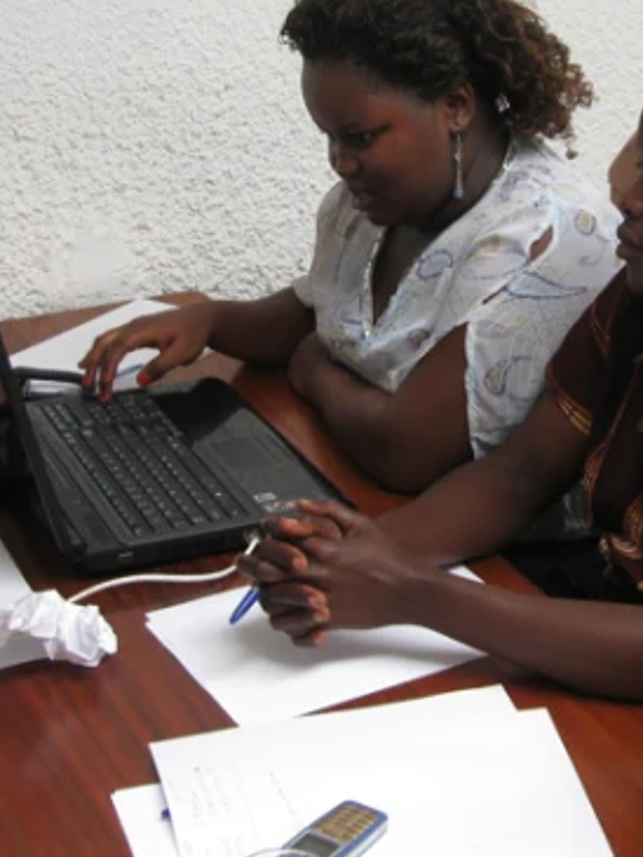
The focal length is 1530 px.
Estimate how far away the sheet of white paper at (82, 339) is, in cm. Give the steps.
Endpoints: (16, 367), (164, 302)
Real span: about 18.9 cm
Span in the image = sqrt((164 - 16)^2 + (367 - 302)^2) = 162 px
Depth = focal length * real span / span in the image = 1530 * 18.9 / 162 = 178.5 cm
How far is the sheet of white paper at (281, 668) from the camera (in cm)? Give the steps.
Endpoints: (149, 614), (439, 673)
Real span: about 21.7 cm
Span in the image = sqrt((439 - 149)^2 + (673 - 614)^2) = 296 px
Depth = focal length * real span / span in the image = 1530 * 21.7 / 296 = 112.2 cm
